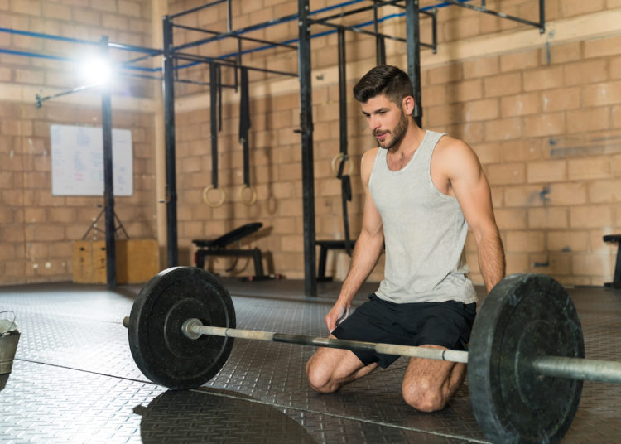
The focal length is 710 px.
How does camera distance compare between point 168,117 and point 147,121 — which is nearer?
point 168,117

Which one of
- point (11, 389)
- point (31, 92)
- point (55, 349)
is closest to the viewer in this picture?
point (11, 389)

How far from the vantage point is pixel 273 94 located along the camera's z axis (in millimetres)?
8297

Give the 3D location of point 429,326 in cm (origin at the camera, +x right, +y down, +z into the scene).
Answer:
(39, 35, 235)

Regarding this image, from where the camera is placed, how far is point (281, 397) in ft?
8.52

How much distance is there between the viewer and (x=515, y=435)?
1.71 metres

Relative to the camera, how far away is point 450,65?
6.76 metres

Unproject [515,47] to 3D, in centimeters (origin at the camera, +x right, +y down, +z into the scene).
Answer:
(182, -155, 631)

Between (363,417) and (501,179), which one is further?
(501,179)

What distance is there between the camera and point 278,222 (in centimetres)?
822

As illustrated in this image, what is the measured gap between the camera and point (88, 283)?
796 centimetres

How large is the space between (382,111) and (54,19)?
714 cm

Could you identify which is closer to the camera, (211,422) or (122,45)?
(211,422)

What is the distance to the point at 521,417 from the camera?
1.74 meters

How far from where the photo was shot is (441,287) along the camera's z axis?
2.48m

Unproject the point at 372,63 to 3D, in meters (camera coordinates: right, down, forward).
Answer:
(0.63, -1.62, 7.28)

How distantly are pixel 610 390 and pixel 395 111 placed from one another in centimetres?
128

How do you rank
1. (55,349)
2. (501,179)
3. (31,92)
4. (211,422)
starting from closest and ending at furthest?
(211,422), (55,349), (501,179), (31,92)

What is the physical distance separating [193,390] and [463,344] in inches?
41.1

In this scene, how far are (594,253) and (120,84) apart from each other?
608 cm

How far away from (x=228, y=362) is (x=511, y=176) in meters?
3.91

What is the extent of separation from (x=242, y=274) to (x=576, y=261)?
158 inches

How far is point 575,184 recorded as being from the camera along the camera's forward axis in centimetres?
602
